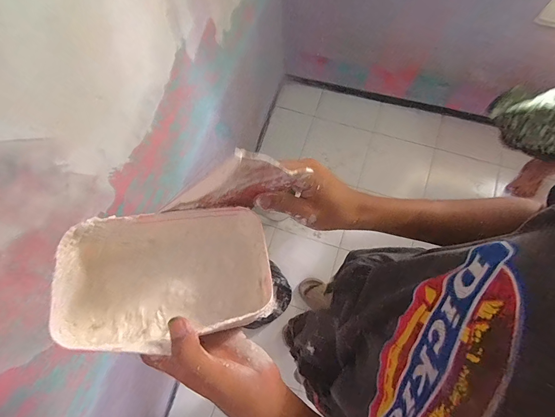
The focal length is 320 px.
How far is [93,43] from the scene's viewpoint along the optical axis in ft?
1.404

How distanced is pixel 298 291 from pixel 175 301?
112.0cm

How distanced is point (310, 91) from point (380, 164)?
1.704 feet

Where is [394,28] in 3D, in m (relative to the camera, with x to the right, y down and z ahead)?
(0.490, -0.752, 1.348)

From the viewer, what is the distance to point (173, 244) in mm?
343

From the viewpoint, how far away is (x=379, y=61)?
4.919 ft

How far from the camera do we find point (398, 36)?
54.61 inches

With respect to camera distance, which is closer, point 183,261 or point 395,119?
point 183,261

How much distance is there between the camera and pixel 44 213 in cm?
42.9

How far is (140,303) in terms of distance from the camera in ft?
1.090

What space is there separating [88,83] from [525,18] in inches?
59.79

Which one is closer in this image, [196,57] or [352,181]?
[196,57]

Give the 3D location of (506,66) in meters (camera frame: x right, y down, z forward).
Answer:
(0.995, -0.615, 1.395)

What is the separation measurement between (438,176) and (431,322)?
158.0cm

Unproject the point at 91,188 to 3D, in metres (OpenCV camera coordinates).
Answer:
(-0.292, -0.032, 0.504)

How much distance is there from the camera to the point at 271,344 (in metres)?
1.288

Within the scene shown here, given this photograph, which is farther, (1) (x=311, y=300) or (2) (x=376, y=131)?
(2) (x=376, y=131)

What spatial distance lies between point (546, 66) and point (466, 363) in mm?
1657

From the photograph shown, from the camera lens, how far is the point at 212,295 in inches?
13.48

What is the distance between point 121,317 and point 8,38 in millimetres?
301

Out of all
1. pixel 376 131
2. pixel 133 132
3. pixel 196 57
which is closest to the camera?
pixel 133 132

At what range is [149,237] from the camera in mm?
335

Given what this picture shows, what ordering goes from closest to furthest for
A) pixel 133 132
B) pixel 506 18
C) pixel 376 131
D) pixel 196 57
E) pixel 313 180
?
pixel 313 180 < pixel 133 132 < pixel 196 57 < pixel 506 18 < pixel 376 131
